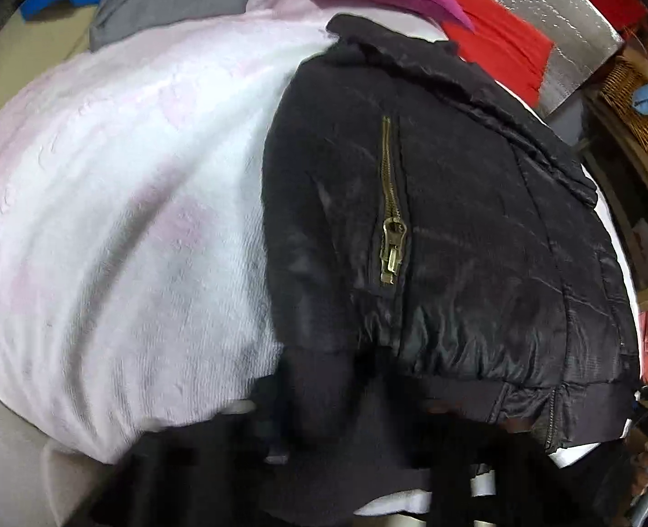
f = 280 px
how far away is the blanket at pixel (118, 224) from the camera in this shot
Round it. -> around 14 cm
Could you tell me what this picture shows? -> A black jacket lies on a soft white and pink fabric, with a blurry dark gripper at the bottom and assorted coloured items in the background.
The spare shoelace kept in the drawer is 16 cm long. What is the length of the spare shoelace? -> 16 cm
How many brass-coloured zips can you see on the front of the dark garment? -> There is one brass-coloured zip.
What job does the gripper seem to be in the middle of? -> Handling or folding a jacket
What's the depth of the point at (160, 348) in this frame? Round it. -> around 12 cm
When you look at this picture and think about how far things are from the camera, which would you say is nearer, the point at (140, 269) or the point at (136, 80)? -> the point at (140, 269)
